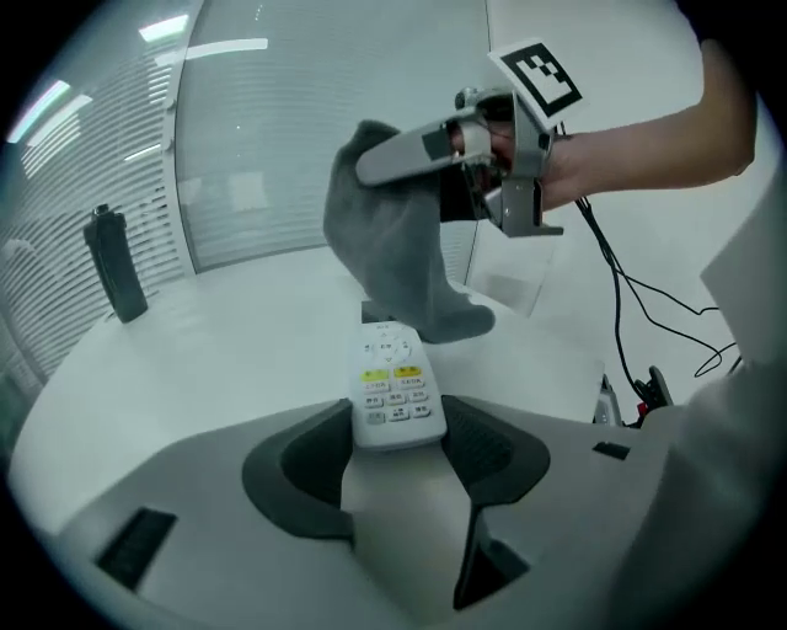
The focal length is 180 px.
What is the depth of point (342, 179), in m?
0.12
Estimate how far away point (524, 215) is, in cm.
12.4
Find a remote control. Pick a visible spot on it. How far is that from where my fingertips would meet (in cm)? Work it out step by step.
Where the fingertips would meet: at (408, 398), depth ≈ 11.0 cm
Remote control: at (395, 384), depth ≈ 9.6 cm
Forward = object depth − fingertip depth = 9.6 − 11.0 = -1.4 cm
Right of the fingertips ≈ -0.8 cm
Down from the fingertips ≈ -1.5 cm
Total distance = √(forward² + right² + down²) = √((-1.4)² + (-0.8)² + (-1.5)²) = 2.2 cm
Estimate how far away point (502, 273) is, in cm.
71.9
